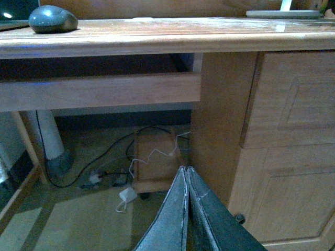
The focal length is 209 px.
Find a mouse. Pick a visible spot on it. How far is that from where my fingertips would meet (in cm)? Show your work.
Where the fingertips would meet: at (184, 174), depth ≈ 10.0 cm
Mouse: at (53, 19), depth ≈ 33.3 cm
Ahead = object depth − fingertip depth = 33.3 − 10.0 = 23.3 cm
Right of the fingertips ≈ -19.3 cm
Down from the fingertips ≈ -19.8 cm
Total distance = √(ahead² + right² + down²) = √(23.3² + (-19.3)² + (-19.8)²) = 36.2 cm
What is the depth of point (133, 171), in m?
1.283
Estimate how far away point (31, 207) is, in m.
1.066
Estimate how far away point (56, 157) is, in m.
1.253
